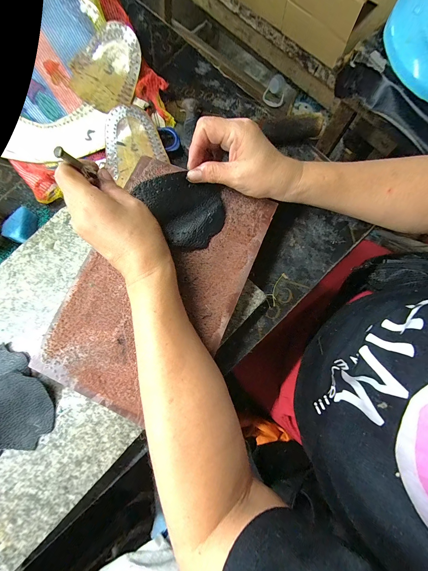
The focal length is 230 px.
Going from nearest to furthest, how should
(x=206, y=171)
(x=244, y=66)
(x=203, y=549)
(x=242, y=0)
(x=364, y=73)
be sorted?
(x=203, y=549) → (x=206, y=171) → (x=364, y=73) → (x=242, y=0) → (x=244, y=66)

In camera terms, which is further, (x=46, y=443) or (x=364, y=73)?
(x=364, y=73)

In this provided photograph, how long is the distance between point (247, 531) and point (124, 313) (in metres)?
0.21

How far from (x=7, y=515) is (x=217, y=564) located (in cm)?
25.3

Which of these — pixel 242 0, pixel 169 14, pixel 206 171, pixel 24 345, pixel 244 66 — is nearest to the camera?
pixel 206 171

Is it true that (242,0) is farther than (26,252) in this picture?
Yes

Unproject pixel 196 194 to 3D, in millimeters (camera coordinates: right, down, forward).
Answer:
(-20, -104, 266)

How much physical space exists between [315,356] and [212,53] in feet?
4.42

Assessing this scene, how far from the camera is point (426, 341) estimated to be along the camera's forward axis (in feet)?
0.65

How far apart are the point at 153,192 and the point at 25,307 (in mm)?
214

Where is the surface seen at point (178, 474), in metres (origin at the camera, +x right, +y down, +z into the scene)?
(-0.026, 0.141, 0.173)

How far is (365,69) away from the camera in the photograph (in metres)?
0.46

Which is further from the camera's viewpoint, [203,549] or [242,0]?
[242,0]

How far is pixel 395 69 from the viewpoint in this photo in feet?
1.41

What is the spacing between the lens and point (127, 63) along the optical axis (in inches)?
12.17

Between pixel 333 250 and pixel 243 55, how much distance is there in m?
1.53

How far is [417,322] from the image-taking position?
215 mm

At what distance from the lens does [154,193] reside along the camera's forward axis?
24.4 cm

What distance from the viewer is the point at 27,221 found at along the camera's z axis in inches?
12.32

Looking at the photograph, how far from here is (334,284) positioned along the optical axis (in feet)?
1.61

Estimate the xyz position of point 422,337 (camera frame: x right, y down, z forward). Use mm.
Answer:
(182, 45, 203)

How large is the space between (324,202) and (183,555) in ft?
1.10

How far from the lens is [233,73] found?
996 millimetres
